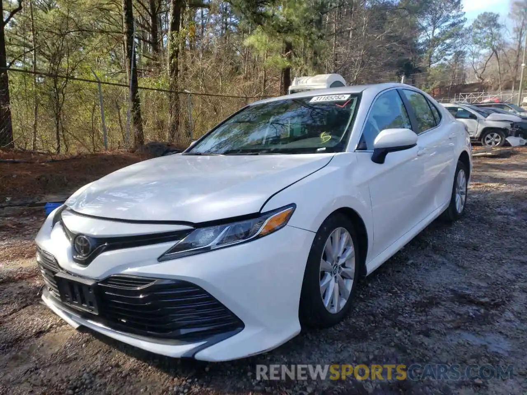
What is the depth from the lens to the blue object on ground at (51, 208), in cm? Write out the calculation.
Edges: (46, 215), (62, 202)
Physical size across the line of sight ≈ 21.8 cm
Size in pixels = √((62 - 46)² + (215 - 202)²) = 21 px
Focal length ≈ 370 px
Depth = focal length × physical size / size in pixels = 370 × 21.8 / 21 = 384.1 cm
